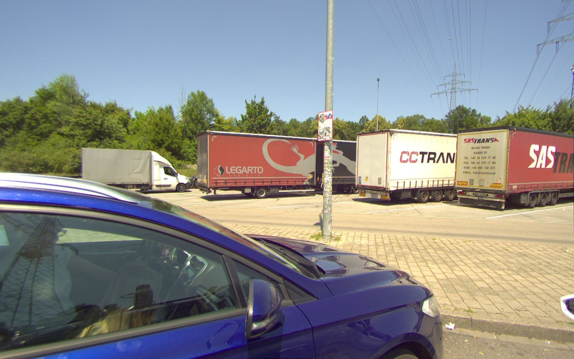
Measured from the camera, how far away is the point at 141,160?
71.9 feet

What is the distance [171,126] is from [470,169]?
32.8 m

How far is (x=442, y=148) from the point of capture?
59.7ft

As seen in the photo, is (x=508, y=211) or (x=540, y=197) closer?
(x=508, y=211)

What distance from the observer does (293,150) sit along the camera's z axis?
20.3 metres

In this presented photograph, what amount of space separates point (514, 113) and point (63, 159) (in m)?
53.5

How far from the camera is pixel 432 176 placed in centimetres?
1790

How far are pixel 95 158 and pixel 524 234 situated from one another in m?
23.6

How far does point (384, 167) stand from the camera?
15.6 meters

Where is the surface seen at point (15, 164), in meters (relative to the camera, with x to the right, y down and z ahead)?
(-25.69, -1.54, 27.68)

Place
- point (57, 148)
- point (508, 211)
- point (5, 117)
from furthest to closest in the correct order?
point (5, 117) → point (57, 148) → point (508, 211)

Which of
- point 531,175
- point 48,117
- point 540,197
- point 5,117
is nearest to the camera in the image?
point 531,175

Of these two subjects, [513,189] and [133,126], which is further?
[133,126]

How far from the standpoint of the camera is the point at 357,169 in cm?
1771

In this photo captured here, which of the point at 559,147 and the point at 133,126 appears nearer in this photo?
the point at 559,147

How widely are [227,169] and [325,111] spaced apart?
1231 cm

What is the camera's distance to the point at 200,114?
132ft

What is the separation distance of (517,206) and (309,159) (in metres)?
12.1

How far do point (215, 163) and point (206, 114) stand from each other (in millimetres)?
25961

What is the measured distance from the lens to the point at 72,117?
3664cm

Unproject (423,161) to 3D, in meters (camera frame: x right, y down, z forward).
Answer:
(7.96, -1.12, 17.41)

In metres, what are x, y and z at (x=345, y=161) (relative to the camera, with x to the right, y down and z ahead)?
(4.32, -1.49, 22.68)

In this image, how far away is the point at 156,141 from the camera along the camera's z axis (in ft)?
121
